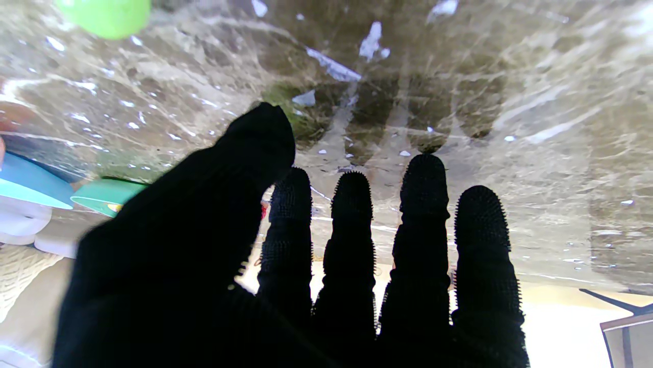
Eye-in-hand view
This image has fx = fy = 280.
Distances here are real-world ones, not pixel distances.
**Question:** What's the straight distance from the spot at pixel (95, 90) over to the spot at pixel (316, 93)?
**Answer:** 99 mm

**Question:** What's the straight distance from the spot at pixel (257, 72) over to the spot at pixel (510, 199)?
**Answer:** 143 mm

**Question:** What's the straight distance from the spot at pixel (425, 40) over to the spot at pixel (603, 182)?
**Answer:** 112 mm

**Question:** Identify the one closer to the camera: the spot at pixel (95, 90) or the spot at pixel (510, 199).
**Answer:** the spot at pixel (95, 90)

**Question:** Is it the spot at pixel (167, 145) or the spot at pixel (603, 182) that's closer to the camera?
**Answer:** the spot at pixel (603, 182)

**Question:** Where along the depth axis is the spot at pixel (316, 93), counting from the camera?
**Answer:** 99 mm

